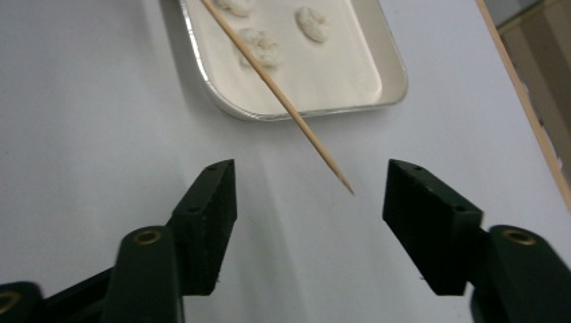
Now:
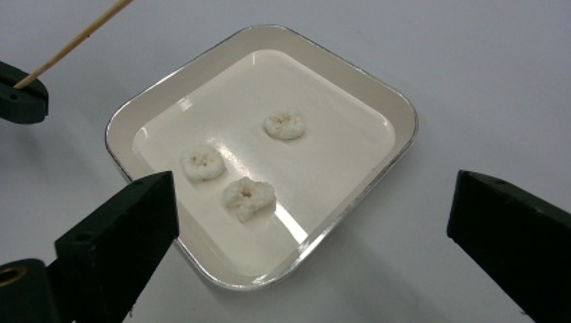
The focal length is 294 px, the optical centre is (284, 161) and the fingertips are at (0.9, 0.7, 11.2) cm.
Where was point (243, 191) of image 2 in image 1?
[260, 41]
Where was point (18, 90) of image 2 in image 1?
out of view
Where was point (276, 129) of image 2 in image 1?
[307, 21]
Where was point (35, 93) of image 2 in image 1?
out of view
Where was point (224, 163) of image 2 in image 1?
[251, 11]
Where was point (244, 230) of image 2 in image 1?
[239, 72]
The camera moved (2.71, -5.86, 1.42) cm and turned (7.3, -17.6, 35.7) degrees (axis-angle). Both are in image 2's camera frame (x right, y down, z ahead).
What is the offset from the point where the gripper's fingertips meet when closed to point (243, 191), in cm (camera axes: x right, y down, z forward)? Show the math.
Same point in image 1: (260, 41)
Lens distortion: small
Without the rotation = (260, 41) rotated by (-7.3, 17.6, -35.7) degrees = (293, 90)
Disparity in y = 90 - 191 = -101 px
Pixels from centre = 90 - 161 = -71 px
Depth = (focal length * move down - pixels from centre * move ahead) / disparity = (294 * (-5.86) - (-71) * 1.42) / (-101) = (-1722.84 - (-100.82)) / (-101) = -1622.02 / (-101) = 16.1 cm
Right of the camera = (x - centre x) * depth / focal length = (243 - 284) * 16.1 / 294 = -2.2 cm
Down from the camera = (y - centre y) * depth / focal length = (191 - 161) * 16.1 / 294 = 1.6 cm
Offset = (right, down, depth) - fingertips = (-2.2, 1.6, 16.1) - (0.9, 0.7, 11.2) = (-3.1, 0.9, 4.9) cm
Between the fingers? no
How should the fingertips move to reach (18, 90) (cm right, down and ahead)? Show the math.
Same point in image 1: out of view, so can't triangulate
Estimated depth ≈ 15.4 cm
Right of the camera ≈ -14.1 cm
Down from the camera ≈ -3.7 cm
Offset = (right, down, depth) - fingertips = (-14.1, -3.7, 15.4) - (0.9, 0.7, 11.2) = (-15.0, -4.4, 4.2) cm
Between the fingers? no
